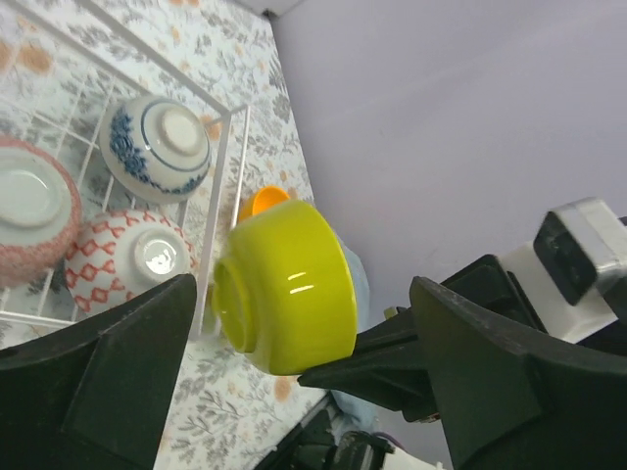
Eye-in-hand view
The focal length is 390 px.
The pink lattice-patterned bowl at (129, 250) lies ahead of the gripper tips, along the gripper axis, by one hundred twelve millimetres.
Seen from the wrist camera, the pink lattice-patterned bowl at (129, 250) is offset from the fingertips by one hundred forty-five millimetres left.
